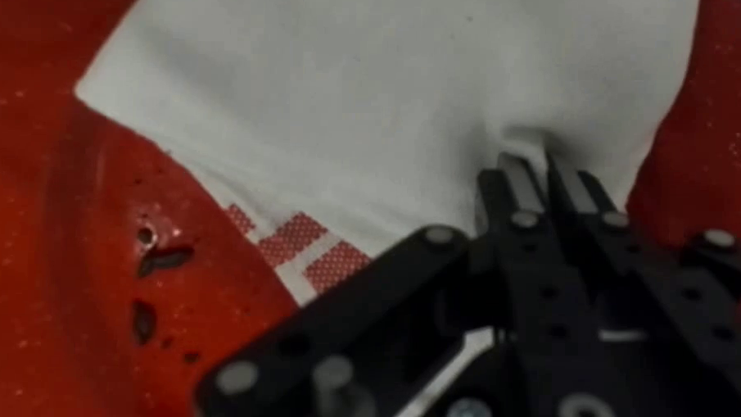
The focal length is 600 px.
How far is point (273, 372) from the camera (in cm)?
8.5
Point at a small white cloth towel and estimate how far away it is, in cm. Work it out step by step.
Pixel: (389, 37)
Edge pixels: (106, 43), (689, 43)
Size in pixels = 689 - 106 = 583 px
Real size ~ 16.0 cm
Distance from the camera = focal length * real size / size in pixels = 600 * 16.0 / 583 = 16.5 cm
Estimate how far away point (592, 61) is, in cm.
16.6
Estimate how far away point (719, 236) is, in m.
0.12
